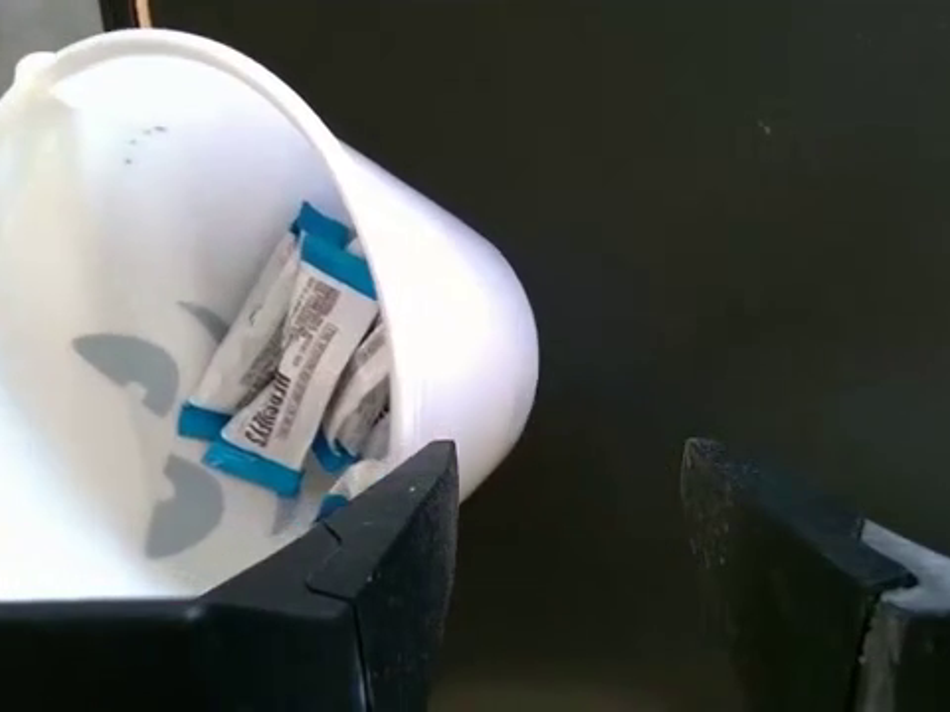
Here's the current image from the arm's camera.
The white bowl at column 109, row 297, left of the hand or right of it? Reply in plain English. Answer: Easy: left.
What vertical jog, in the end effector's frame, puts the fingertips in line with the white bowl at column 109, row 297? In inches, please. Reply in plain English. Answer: I'd say 0.3 inches up.
